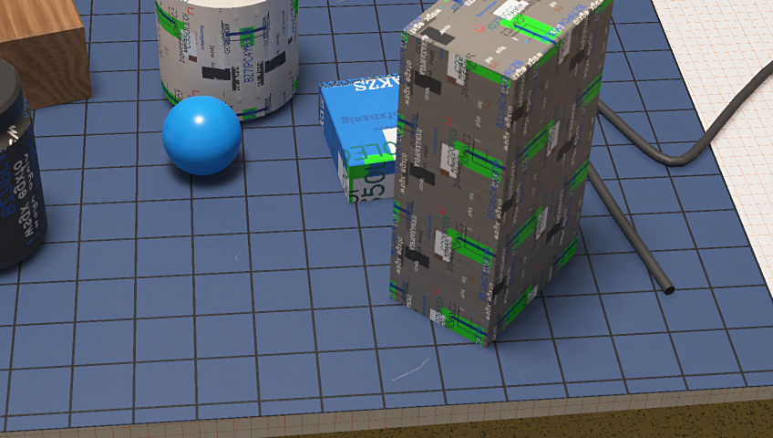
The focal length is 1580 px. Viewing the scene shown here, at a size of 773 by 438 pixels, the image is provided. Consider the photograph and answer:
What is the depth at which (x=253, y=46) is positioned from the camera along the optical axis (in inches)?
33.79

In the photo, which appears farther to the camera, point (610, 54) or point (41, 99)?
point (610, 54)

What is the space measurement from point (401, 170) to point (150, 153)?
0.19 m

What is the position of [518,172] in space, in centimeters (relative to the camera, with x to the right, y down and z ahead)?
(5.9, -2.1, 70.9)

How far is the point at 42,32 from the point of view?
0.87 m

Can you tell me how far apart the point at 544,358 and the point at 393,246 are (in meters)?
0.09

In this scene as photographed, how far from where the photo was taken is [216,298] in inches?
31.19

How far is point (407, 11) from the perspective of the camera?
3.228 feet

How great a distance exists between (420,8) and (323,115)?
0.14 meters

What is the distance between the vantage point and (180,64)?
872mm

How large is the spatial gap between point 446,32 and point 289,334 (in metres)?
0.18

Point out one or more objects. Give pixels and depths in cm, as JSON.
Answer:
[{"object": "box", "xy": [492, 154], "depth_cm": 69.5}]

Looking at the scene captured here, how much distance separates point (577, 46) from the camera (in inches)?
27.75

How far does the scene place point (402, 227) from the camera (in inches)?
29.90

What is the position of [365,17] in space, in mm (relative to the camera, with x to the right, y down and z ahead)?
(-13, -124, 977)

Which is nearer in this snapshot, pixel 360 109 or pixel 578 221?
pixel 578 221

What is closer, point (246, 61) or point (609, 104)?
point (246, 61)

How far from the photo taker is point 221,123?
0.84 meters
